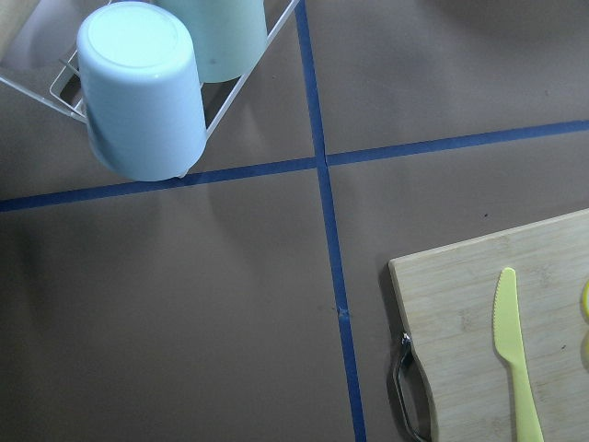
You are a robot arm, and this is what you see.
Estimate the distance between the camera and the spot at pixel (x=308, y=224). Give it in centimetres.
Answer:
37.3 centimeters
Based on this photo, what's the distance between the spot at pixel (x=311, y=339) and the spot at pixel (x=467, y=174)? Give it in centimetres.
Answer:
19.8 centimeters
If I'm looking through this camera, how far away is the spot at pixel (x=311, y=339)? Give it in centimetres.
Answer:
37.2 centimeters
